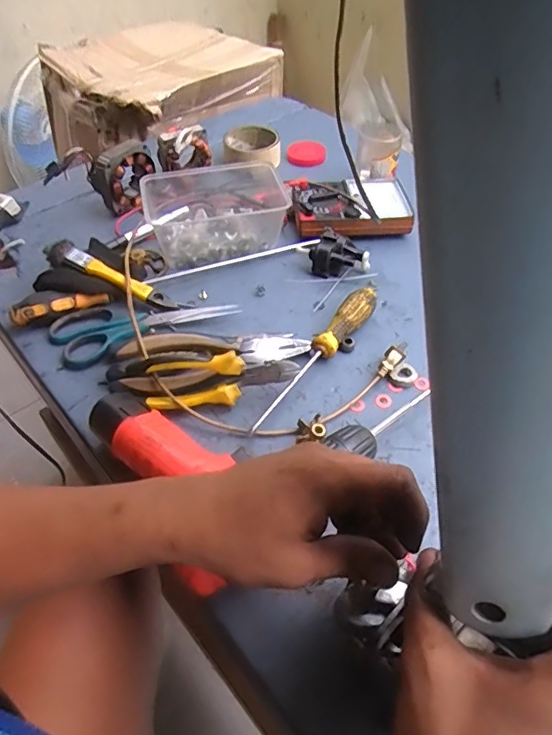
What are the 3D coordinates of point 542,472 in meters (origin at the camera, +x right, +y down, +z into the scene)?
(0.098, 0.039, 0.191)

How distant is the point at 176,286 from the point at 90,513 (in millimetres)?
381

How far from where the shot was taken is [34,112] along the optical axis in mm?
1405

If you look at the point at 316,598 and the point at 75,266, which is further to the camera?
the point at 75,266

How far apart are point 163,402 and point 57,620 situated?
22.2cm

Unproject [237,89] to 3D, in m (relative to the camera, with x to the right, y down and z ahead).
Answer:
(-0.075, -0.535, 1.006)

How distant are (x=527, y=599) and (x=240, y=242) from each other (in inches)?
20.11

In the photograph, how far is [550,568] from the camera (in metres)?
0.22

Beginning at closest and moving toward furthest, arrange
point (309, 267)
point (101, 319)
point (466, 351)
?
point (466, 351), point (101, 319), point (309, 267)

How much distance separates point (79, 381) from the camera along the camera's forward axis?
532 mm

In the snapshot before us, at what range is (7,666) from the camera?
46.1cm

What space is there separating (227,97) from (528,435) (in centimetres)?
100.1

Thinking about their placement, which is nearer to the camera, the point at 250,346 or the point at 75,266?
the point at 250,346

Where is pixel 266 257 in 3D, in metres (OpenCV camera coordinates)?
(-0.012, -0.140, 0.660)

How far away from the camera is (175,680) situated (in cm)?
93.4

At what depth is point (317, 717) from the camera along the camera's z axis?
1.107 feet

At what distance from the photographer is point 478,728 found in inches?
8.77

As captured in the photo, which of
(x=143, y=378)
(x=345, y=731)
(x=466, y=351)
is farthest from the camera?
(x=143, y=378)

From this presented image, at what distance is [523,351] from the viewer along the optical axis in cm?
17.2

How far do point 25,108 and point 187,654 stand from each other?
4.565ft

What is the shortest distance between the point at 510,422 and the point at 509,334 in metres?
0.04

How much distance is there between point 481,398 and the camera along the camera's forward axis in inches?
7.35

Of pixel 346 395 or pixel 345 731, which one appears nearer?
pixel 345 731
